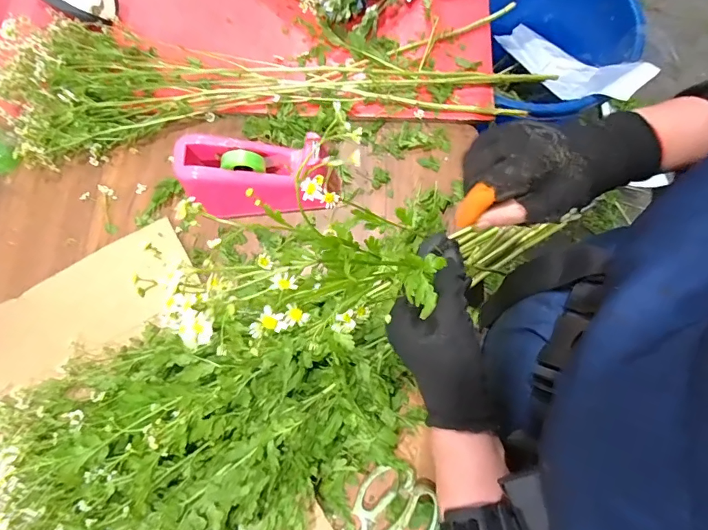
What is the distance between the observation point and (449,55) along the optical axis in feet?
2.190

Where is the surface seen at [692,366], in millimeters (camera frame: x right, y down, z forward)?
(130, 39, 161)

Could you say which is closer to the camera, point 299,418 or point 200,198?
point 299,418

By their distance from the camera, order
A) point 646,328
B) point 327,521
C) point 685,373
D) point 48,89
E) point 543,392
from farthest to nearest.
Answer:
point 48,89 > point 327,521 > point 543,392 > point 646,328 > point 685,373

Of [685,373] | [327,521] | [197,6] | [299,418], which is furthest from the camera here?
[197,6]

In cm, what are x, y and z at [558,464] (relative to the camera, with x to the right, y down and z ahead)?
(9.9, 9.6, 20.7)

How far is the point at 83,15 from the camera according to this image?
65.9 cm

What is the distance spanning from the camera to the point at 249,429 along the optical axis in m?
0.479

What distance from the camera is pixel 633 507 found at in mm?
167

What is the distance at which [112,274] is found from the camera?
0.593 meters

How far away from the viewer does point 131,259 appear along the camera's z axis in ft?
1.964

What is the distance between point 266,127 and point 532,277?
459 mm

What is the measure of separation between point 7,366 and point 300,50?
24.33 inches

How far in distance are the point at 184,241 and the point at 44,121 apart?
279 millimetres

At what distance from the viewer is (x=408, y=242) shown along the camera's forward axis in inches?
23.08

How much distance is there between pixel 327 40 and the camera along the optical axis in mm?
675

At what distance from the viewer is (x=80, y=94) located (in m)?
0.603

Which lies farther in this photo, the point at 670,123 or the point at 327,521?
the point at 327,521

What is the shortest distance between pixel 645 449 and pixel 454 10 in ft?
2.478

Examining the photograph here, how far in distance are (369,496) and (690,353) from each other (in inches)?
17.52

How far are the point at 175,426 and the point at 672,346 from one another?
45.1cm

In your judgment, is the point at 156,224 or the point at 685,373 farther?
the point at 156,224

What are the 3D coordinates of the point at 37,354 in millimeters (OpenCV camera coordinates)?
(-415, 117, 565)
